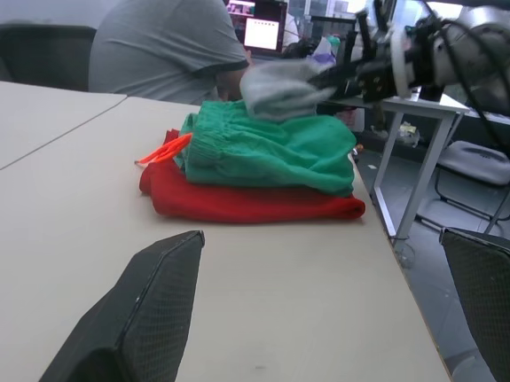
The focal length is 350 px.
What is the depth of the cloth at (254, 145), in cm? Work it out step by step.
True size: about 15.5 cm
Edges: (191, 140), (348, 153)
Size in the image = sqrt((348 - 191)^2 + (153 - 140)^2) = 158 px
Distance from the camera = focal length * true size / size in the image = 350 * 15.5 / 158 = 34.3 cm
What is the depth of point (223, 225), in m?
0.310
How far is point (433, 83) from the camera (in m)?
0.362
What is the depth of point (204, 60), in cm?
89.6
